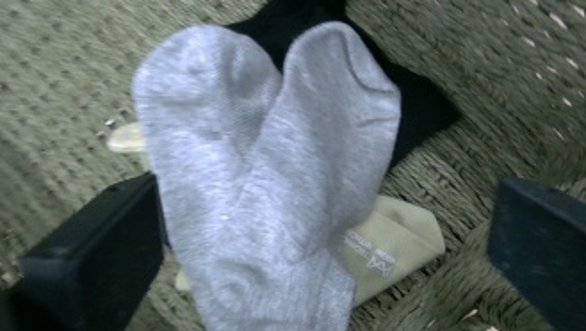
Point to any grey socks, then give the depth in centimetres.
Answer: (x=271, y=187), 15.9 centimetres
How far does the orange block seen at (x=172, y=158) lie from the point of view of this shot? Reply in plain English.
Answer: There isn't an orange block in this view.
Measure point (x=332, y=72) to point (x=577, y=73), straight line. Reply in plain English.
Answer: Measured point to point, point (x=332, y=72) and point (x=577, y=73) are 9.1 centimetres apart.
Point (x=401, y=184) is how far from the camera? Reply in plain English.
Answer: Point (x=401, y=184) is at a depth of 19.9 centimetres.
